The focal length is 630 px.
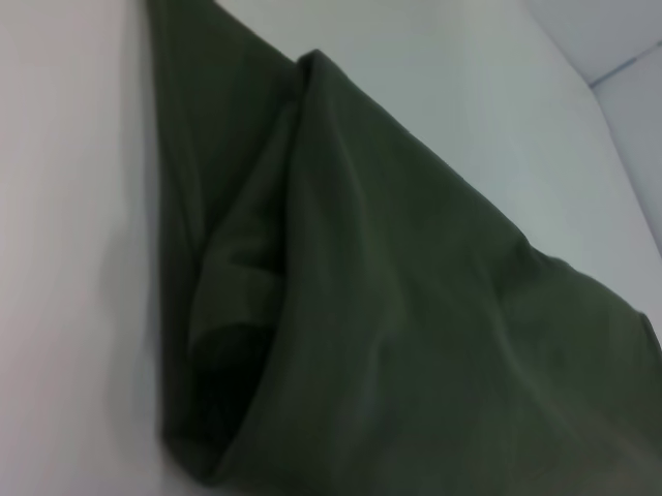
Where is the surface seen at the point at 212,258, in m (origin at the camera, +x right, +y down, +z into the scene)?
(-0.036, 0.002, 0.204)

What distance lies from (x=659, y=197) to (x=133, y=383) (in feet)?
3.37

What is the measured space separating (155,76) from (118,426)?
0.461ft

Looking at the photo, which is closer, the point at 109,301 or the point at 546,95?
the point at 109,301

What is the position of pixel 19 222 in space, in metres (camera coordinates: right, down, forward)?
(-0.084, -0.008, 0.176)

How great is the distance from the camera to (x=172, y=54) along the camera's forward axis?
259mm

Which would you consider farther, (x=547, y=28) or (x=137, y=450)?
(x=547, y=28)

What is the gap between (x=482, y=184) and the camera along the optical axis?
489 millimetres

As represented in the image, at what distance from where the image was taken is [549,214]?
59.8 centimetres

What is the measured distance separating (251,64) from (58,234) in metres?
0.15

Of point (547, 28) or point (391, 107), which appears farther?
point (547, 28)

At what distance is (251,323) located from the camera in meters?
0.19

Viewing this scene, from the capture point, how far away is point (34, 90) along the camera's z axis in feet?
0.66

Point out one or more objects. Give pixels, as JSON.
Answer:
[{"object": "shirt", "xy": [393, 342]}]

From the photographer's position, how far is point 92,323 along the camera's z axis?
179mm

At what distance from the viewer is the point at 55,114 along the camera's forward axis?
204 millimetres

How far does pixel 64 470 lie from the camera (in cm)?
15.5

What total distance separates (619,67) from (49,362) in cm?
119.4
